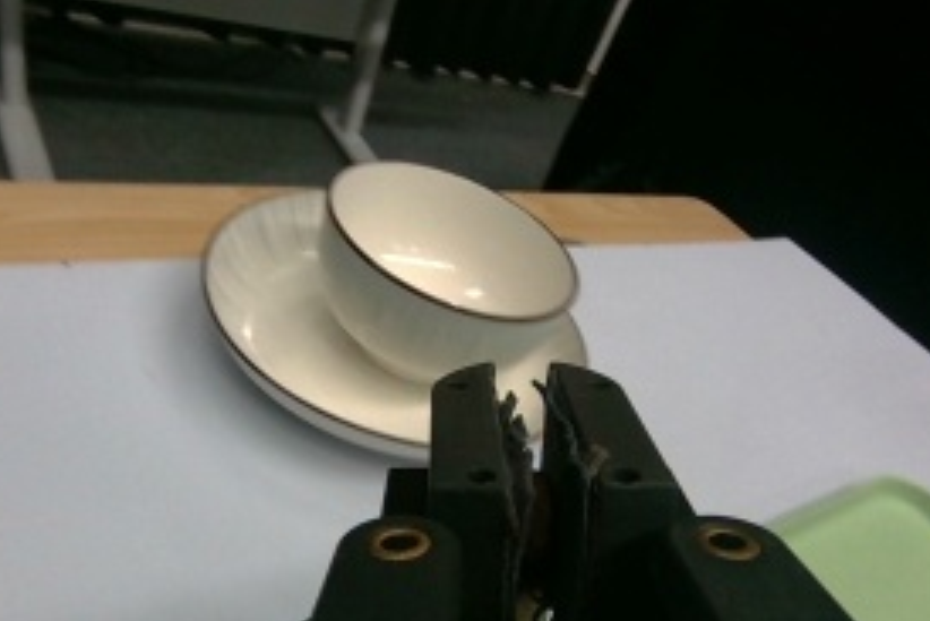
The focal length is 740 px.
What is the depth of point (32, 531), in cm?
23.6
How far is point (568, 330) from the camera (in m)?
0.371
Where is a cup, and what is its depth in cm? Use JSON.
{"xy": [449, 273], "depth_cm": 36.5}
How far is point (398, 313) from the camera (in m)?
0.282
